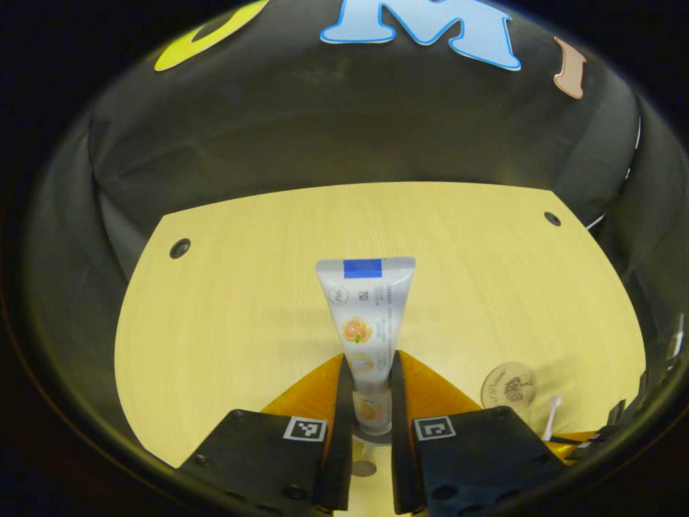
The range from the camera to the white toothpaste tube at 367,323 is 9.8 centimetres.
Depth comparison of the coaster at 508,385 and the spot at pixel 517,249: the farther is the spot at pixel 517,249.
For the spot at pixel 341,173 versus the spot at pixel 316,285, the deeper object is the spot at pixel 341,173.
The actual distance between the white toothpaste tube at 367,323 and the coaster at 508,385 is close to 27.7 centimetres.
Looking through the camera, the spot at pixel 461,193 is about 46.0 centimetres away.
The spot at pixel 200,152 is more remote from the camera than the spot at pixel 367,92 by 6.4 centimetres.
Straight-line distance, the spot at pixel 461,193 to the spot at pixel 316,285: 40.2 centimetres.
